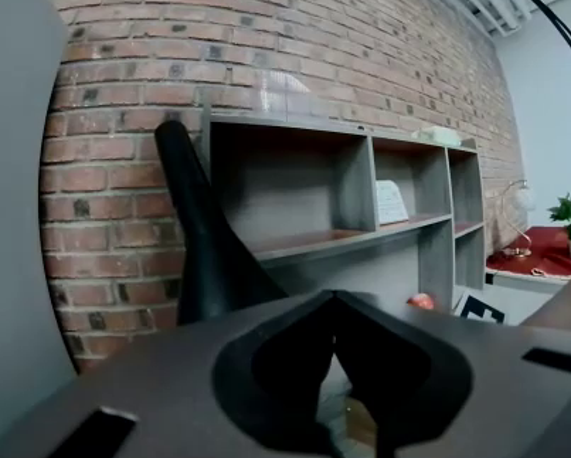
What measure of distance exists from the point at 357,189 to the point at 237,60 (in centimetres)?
43.4

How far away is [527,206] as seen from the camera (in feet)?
2.07

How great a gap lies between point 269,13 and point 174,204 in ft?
2.00

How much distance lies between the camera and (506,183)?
955 mm

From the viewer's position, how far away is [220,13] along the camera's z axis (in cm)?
39.1

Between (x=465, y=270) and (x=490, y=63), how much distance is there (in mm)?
1760

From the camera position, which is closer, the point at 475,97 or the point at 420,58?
the point at 420,58

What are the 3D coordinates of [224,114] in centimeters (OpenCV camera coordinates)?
(-14.7, -25.3, 44.1)

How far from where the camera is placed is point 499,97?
0.92 meters

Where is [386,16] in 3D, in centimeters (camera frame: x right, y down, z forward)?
(37.8, -86.3, 53.9)

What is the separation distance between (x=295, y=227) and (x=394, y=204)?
0.27m

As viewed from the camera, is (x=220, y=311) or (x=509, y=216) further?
(x=509, y=216)

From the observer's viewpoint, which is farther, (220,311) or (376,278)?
(376,278)

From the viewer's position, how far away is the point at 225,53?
0.42m

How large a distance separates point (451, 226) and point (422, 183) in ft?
0.55

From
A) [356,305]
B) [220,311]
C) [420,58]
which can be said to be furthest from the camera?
[420,58]

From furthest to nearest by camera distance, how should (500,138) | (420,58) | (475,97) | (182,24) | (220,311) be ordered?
(500,138), (475,97), (420,58), (182,24), (220,311)

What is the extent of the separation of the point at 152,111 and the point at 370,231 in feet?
1.76

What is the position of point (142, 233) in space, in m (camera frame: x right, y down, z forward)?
(-0.298, 0.018, 0.426)

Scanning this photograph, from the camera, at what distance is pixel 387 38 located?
550 mm

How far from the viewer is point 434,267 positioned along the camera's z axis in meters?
0.60

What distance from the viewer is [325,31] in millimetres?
478

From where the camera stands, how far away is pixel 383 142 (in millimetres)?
445
